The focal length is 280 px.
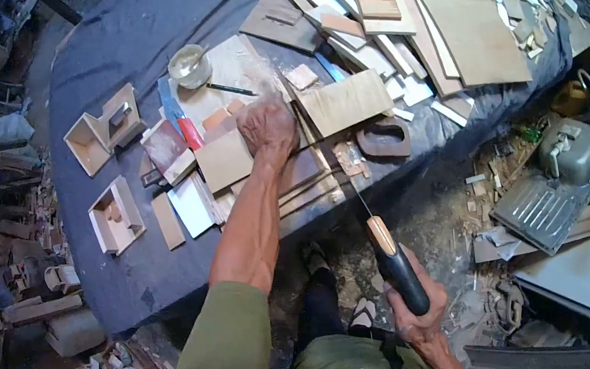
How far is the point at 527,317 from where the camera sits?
93.4 cm

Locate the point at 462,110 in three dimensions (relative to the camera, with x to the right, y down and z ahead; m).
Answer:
(0.359, -0.168, 0.511)

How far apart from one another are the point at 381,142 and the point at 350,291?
90.2 centimetres

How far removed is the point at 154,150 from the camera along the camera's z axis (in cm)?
50.9

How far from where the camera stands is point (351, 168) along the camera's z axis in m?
0.51

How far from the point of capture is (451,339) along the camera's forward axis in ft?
3.66

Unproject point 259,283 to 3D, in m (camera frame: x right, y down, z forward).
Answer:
(-0.040, 0.107, 0.287)

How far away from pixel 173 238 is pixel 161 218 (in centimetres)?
5.1

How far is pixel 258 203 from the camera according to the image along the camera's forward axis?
354mm

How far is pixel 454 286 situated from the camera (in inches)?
44.09

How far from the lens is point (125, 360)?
3.956 feet

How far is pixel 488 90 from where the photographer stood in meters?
0.50

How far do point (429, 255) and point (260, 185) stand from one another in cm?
110.3

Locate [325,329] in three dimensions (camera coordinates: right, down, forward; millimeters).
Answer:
(132, 661, 1146)

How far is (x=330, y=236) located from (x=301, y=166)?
0.86 meters

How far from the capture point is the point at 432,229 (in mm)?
1211
